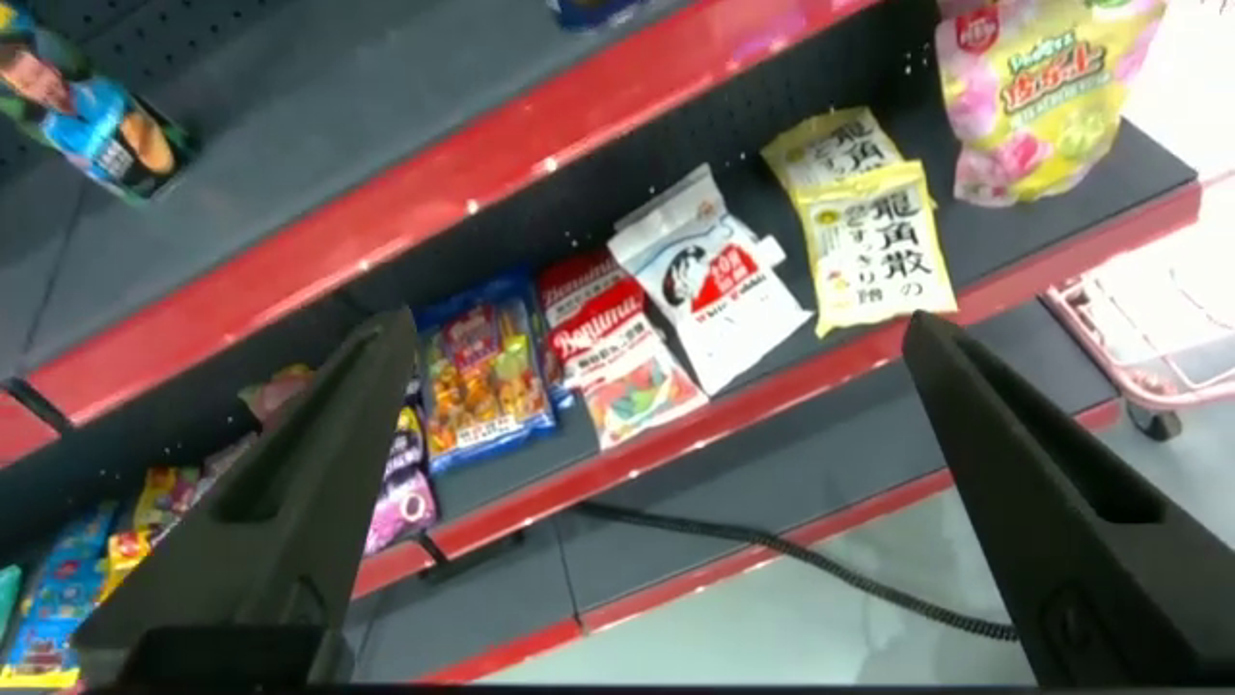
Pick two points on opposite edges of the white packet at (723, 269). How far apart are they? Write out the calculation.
True size ≈ 14.3 cm
Opposite edges: (662, 311), (771, 237)
Size in the image = √((771 - 662)² + (311 - 237)²) = 132 px
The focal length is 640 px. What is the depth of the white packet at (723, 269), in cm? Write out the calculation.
Depth = focal length × true size / size in the image = 640 × 14.3 / 132 = 69.3 cm
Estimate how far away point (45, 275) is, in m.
0.456
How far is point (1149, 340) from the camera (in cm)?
90.0
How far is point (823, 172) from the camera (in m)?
0.726
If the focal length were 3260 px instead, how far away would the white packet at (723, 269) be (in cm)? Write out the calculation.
Depth = focal length × true size / size in the image = 3260 × 14.3 / 132 = 353.2 cm
